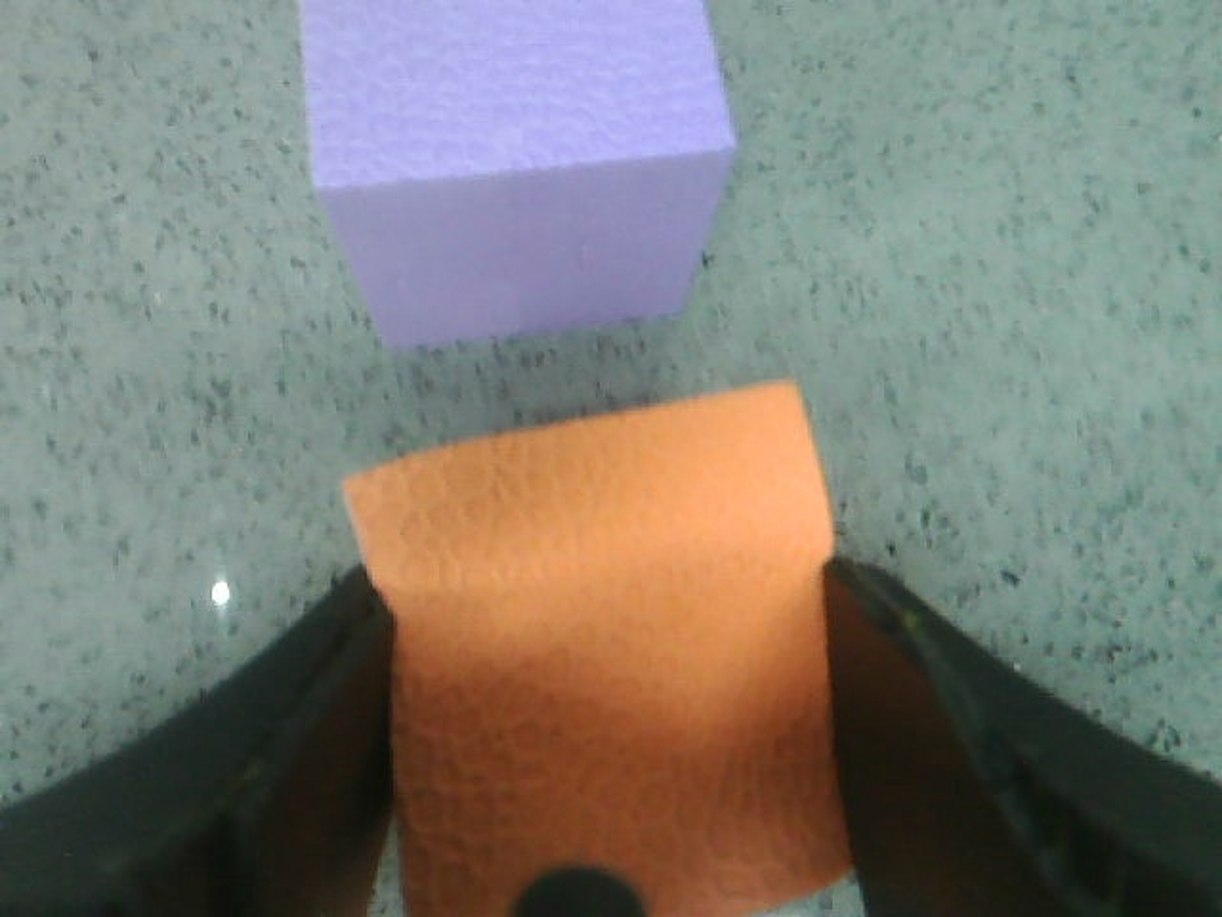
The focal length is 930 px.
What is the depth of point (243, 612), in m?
0.168
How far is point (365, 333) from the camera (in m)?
0.186
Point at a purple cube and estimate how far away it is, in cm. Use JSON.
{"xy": [516, 172], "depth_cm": 13.2}
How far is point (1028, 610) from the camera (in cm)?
17.7
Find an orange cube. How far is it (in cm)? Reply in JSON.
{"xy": [613, 652], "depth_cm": 10.8}
